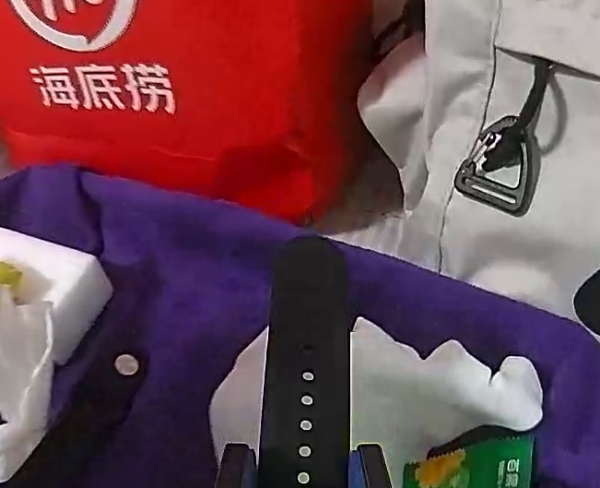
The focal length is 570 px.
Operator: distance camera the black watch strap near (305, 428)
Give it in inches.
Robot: approximately 4.8 in
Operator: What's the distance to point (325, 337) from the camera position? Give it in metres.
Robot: approximately 0.134 m
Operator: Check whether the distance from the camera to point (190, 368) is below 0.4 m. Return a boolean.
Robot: true
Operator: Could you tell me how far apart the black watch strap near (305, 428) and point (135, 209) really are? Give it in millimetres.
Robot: approximately 211 mm
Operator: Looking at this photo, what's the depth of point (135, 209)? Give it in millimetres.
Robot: approximately 301 mm
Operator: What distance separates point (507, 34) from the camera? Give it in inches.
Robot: approximately 8.3 in
